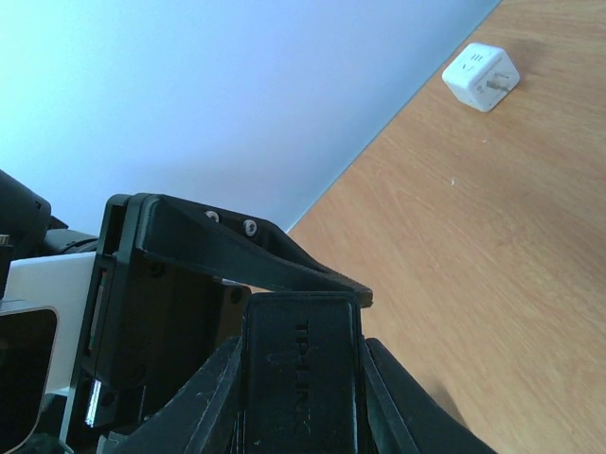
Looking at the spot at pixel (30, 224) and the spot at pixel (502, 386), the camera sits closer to the spot at pixel (30, 224).
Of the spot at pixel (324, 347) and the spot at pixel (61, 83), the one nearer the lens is the spot at pixel (324, 347).
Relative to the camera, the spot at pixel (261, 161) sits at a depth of 67.4 cm.
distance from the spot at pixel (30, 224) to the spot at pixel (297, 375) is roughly 15.8 cm
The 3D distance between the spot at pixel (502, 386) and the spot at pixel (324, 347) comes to 29.2 cm.
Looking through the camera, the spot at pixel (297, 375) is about 8.0 cm away.
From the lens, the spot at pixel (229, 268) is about 11.9 cm away.
